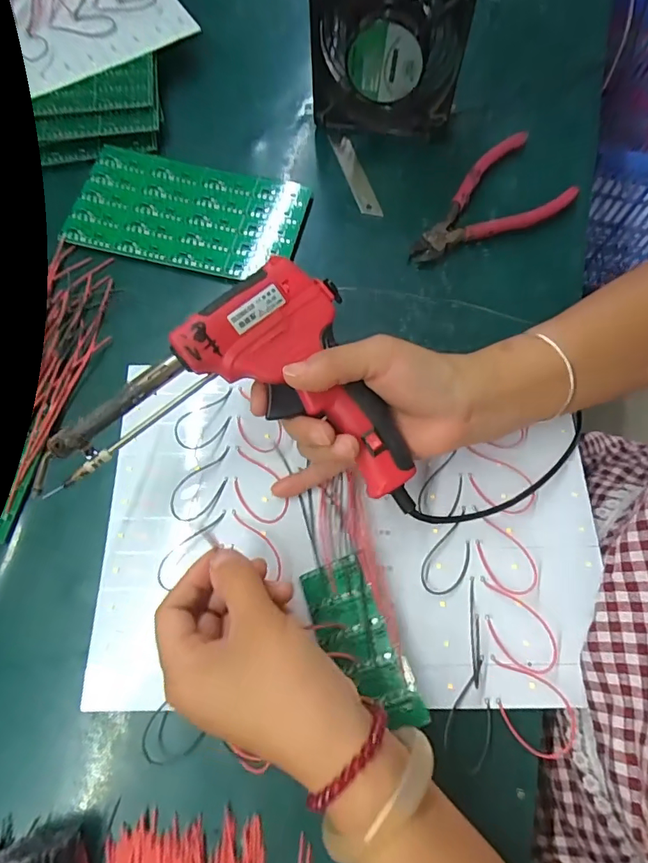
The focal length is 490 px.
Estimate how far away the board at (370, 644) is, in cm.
28.8
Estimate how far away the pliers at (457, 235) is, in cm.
41.2
